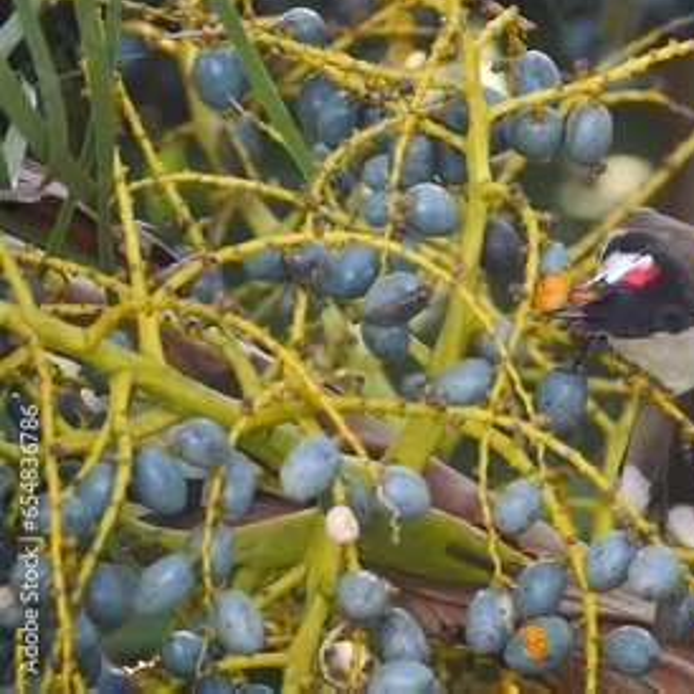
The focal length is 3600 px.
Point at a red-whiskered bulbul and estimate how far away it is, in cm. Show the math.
Pixel: (669, 345)
Endpoints: (659, 214), (682, 543)
Size in the image = √((682 − 659)² + (543 − 214)²) = 330 px
Physical size ≈ 14.5 cm
Depth = focal length × physical size / size in the image = 3600 × 14.5 / 330 = 158.2 cm
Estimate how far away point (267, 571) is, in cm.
133.1
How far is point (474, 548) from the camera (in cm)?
137.3
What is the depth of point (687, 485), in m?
1.674
